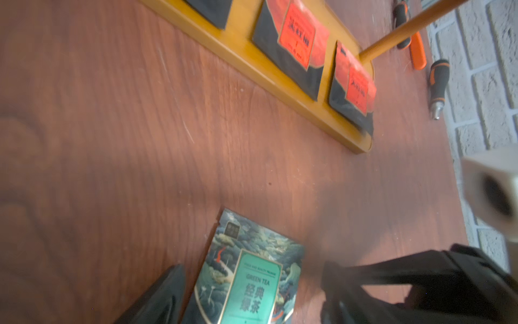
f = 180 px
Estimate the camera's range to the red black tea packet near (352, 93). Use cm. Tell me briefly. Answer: Maybe 20.2 cm.
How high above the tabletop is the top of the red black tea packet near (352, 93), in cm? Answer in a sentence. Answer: Its top is 1.8 cm up.
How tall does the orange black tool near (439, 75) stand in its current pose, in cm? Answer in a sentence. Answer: I'd say 3.4 cm.
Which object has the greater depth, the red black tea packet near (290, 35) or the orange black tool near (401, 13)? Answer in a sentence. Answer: I'd go with the orange black tool.
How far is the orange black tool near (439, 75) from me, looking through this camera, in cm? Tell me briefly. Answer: Roughly 41.7 cm from the viewpoint.
